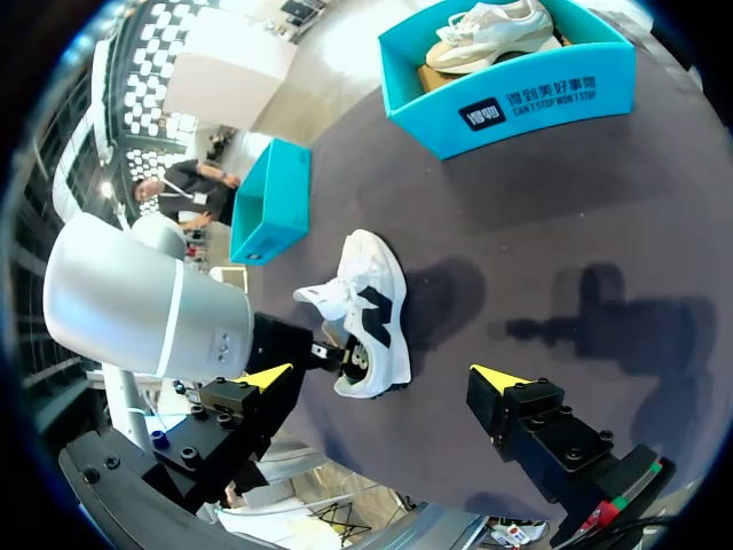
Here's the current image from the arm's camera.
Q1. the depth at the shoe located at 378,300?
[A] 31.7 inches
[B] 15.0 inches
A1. [B]

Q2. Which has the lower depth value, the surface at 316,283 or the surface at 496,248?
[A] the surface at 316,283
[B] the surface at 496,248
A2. [B]

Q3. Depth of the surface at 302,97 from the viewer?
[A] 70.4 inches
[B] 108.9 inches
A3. [B]

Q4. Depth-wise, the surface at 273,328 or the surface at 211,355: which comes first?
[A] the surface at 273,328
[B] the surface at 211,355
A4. [B]

